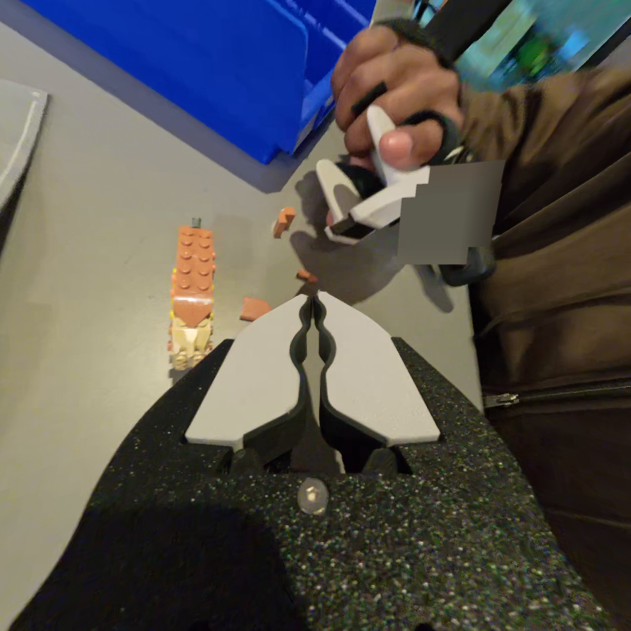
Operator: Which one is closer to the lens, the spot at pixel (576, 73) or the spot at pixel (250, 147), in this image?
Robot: It's the spot at pixel (250, 147).
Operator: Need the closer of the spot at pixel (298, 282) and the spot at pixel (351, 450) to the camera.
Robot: It's the spot at pixel (351, 450).
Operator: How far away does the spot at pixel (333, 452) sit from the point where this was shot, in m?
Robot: The depth is 0.164 m.
